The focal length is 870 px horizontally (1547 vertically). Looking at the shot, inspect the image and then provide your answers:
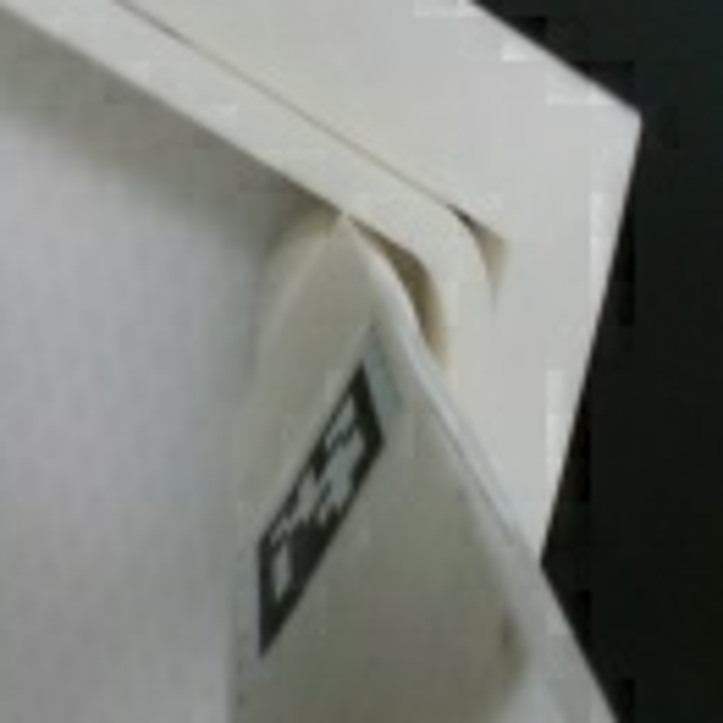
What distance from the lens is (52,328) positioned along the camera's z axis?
7.35 inches

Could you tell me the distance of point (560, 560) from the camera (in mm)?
214

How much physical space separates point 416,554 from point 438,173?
90 millimetres

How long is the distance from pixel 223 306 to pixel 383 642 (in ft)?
0.385

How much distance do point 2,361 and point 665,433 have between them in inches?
6.02

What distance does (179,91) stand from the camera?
0.157 meters

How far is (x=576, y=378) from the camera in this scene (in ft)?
0.579

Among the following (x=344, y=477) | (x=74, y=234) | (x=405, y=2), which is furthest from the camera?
(x=74, y=234)

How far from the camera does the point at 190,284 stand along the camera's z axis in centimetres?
18.9

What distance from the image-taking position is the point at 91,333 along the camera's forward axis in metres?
0.188

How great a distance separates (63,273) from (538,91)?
0.328 ft

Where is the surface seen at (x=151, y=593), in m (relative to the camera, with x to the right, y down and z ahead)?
(-0.048, 0.030, 0.198)

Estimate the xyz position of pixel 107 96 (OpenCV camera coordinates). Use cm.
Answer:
(-5.2, -3.1, 18.1)

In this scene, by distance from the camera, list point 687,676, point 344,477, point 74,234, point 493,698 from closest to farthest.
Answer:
point 493,698, point 344,477, point 74,234, point 687,676

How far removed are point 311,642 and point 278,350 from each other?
70 mm

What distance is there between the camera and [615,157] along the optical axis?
171 mm

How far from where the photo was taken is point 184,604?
20.0 centimetres

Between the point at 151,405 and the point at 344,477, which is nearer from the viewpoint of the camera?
the point at 344,477

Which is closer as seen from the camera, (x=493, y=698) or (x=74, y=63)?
(x=493, y=698)

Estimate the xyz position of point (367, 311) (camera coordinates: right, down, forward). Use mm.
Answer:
(1, -4, 130)

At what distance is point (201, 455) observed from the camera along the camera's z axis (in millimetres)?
195

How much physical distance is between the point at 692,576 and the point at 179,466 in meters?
0.129
